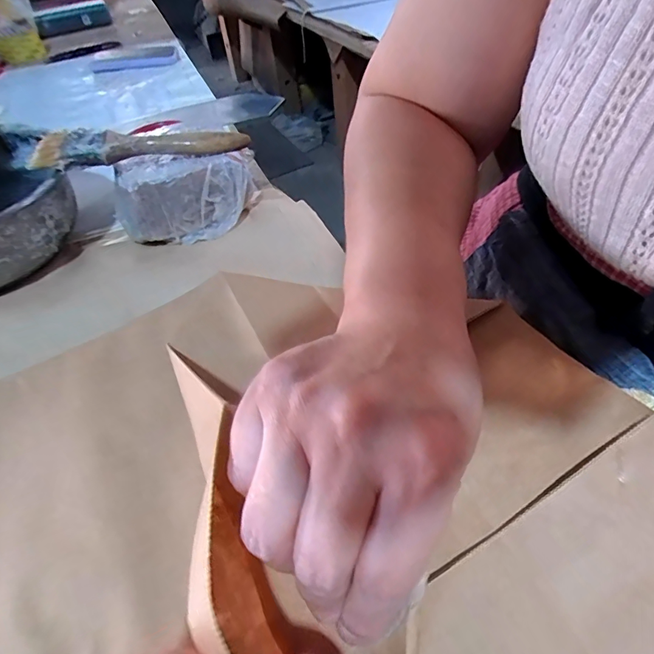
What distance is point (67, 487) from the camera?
9.16 inches

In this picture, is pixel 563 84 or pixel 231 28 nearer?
pixel 563 84

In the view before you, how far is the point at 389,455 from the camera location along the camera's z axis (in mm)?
120

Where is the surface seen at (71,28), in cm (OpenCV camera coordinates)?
(-64.2, -75.1, 110.1)

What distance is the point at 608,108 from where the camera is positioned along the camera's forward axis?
0.557ft

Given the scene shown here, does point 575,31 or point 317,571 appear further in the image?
point 575,31

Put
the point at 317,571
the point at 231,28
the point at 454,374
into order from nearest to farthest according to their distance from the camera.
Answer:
the point at 317,571, the point at 454,374, the point at 231,28

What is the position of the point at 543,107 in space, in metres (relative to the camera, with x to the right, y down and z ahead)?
(0.097, -0.099, 0.197)

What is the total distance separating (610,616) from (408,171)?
21.6 cm

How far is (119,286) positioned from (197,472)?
0.209m

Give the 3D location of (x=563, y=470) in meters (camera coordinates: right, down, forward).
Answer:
(0.103, 0.062, 0.191)

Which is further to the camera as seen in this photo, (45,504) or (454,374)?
(45,504)

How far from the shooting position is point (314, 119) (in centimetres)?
220.7

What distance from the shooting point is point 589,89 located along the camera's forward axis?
0.174 m

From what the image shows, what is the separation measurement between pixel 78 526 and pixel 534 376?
24.0 cm

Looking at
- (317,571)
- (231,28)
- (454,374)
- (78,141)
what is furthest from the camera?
(231,28)

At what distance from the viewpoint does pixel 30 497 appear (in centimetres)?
23.2

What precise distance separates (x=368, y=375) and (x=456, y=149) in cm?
18.0

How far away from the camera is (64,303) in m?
0.359

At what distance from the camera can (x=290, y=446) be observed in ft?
0.427

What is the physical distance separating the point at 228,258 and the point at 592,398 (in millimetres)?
294

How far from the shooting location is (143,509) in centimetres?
21.7

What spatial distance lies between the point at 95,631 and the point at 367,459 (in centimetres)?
15.7
